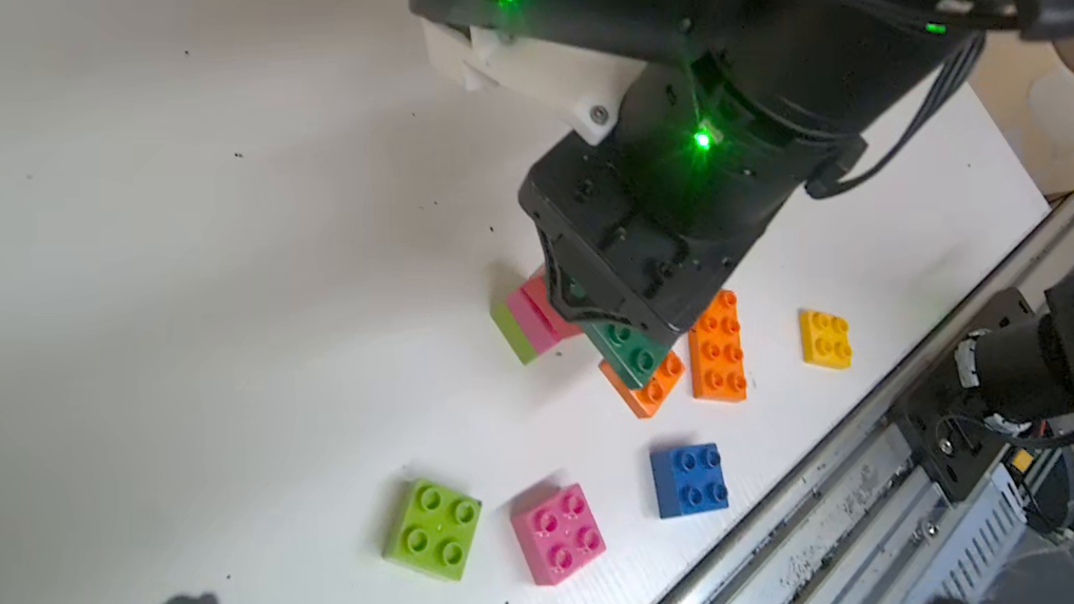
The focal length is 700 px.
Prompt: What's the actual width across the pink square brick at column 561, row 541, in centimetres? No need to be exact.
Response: 4 cm

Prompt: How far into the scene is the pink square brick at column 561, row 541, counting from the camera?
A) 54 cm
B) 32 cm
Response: B) 32 cm

